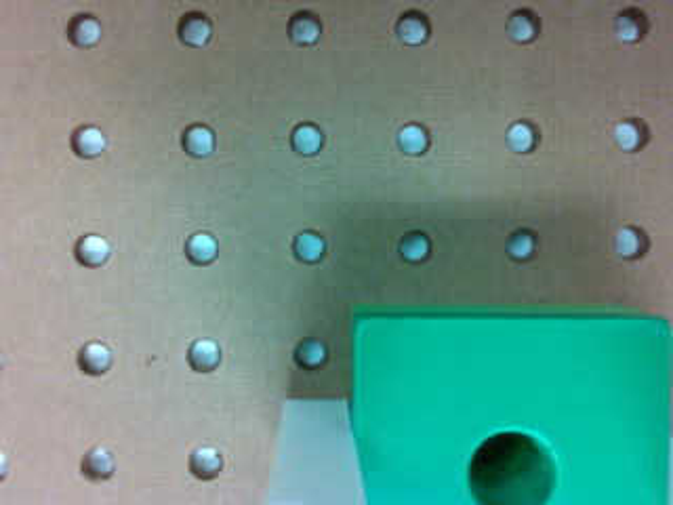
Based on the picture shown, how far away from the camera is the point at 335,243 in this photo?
0.152 meters

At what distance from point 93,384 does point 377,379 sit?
73mm

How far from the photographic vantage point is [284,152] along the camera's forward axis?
0.151 metres

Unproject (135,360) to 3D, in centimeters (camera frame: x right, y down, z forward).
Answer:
(-4.7, 2.6, 15.2)

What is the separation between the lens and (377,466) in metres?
0.118

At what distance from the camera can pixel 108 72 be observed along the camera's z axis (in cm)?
15.0

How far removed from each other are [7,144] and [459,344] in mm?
112

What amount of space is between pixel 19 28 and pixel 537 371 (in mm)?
135

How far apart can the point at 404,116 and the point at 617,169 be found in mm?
51

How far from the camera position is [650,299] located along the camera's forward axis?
153 millimetres

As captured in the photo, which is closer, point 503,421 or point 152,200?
point 503,421

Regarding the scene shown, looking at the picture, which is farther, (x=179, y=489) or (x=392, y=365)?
(x=179, y=489)

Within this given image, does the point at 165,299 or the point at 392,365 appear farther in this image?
the point at 165,299

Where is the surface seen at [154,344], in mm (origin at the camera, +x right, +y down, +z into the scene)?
(-43, 22, 152)

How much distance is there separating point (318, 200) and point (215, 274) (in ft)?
0.098

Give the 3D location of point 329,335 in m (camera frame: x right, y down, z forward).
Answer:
(-0.002, 0.020, 0.152)

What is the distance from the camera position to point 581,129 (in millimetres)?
151

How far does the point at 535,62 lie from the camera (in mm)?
151

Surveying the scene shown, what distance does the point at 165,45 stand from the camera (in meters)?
0.150

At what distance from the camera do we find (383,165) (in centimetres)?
15.1
